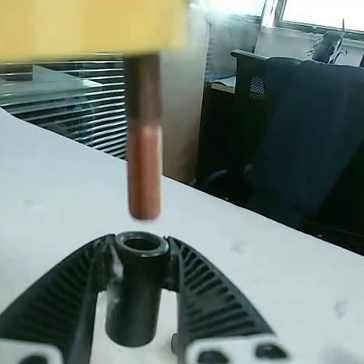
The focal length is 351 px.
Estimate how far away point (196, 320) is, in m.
0.089
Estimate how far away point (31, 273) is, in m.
0.315
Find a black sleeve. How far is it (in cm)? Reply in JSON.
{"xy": [137, 293], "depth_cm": 12.1}
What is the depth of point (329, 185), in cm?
47.9
